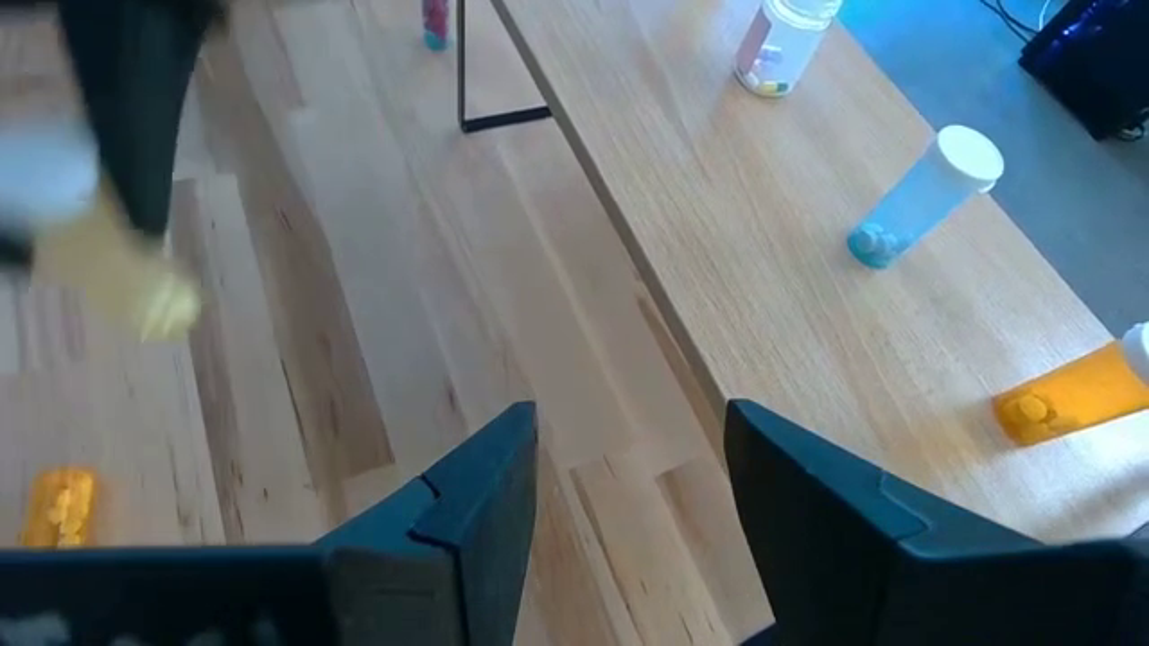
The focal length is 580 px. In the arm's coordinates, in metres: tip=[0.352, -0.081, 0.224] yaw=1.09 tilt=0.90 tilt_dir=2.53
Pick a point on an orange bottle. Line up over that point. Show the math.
Orange bottle: at (1096, 388)
Spot straight below the gripper: (535, 579)
Error right in the picture ~ 0.176 m
Error up in the picture ~ 0.042 m
Picture right, in the arm's axes = (cos(yaw), sin(yaw)) = (cos(1.09), sin(1.09)) = (0.462, 0.887)
Picture up, in the arm's axes = (-sin(yaw), cos(yaw)) = (-0.887, 0.462)
Move = error right * picture right + error up * picture up = 0.176 * (0.462, 0.887) + 0.042 * (-0.887, 0.462) = (0.044, 0.176) m
Target = tip + move = (0.352, -0.081) + (0.044, 0.176) = (0.396, 0.095) m
Distance to move = sqrt(0.044**2 + 0.176**2) = 0.181 m
Already lined up (within 0.02 m)? 0.181 >= 0.02, so no
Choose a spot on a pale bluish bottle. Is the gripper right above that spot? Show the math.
Pale bluish bottle: at (959, 169)
Spot straight below the gripper: (535, 579)
Error right in the picture ~ 0.129 m
Error up in the picture ~ 0.114 m
Picture right, in the arm's axes = (cos(yaw), sin(yaw)) = (cos(1.09), sin(1.09)) = (0.462, 0.887)
Picture up, in the arm's axes = (-sin(yaw), cos(yaw)) = (-0.887, 0.462)
Move = error right * picture right + error up * picture up = 0.129 * (0.462, 0.887) + 0.114 * (-0.887, 0.462) = (-0.042, 0.167) m
Target = tip + move = (0.352, -0.081) + (-0.042, 0.167) = (0.310, 0.086) m
Distance to move = sqrt((-0.042)**2 + 0.167**2) = 0.172 m
Lined up (within 0.02 m)? 0.172 >= 0.02, so no
